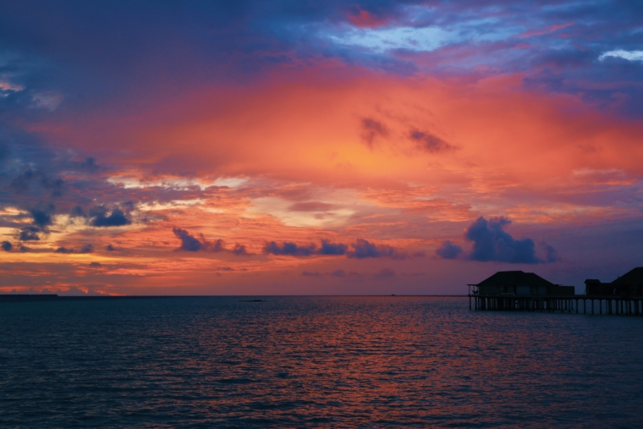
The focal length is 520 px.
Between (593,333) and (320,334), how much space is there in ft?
114

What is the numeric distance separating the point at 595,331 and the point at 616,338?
10820mm

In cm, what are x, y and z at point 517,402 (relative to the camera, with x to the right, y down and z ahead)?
(1073, 1029, 2833)

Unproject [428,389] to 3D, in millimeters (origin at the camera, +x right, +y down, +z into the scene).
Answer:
(6569, 10749, 31734)

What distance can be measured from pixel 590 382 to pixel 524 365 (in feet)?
25.0

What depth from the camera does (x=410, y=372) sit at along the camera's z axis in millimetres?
37844

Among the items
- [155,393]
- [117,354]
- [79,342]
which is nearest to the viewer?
[155,393]

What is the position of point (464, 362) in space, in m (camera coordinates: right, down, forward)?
(11.73, 12.11, 42.28)

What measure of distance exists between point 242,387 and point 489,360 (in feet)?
71.8

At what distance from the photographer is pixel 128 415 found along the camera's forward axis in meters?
25.8

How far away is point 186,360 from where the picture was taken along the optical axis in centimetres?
4459

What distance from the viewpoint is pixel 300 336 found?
67.0m

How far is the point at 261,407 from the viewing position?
2775cm

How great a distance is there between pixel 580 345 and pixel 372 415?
36096 mm

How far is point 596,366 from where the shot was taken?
39438mm

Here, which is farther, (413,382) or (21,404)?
(413,382)

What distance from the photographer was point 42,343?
57781 mm

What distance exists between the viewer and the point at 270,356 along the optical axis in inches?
1857

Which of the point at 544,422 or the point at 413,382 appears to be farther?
the point at 413,382

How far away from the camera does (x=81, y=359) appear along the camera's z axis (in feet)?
146

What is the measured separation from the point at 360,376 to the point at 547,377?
1273 centimetres

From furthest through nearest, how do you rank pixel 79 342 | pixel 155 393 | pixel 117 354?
1. pixel 79 342
2. pixel 117 354
3. pixel 155 393
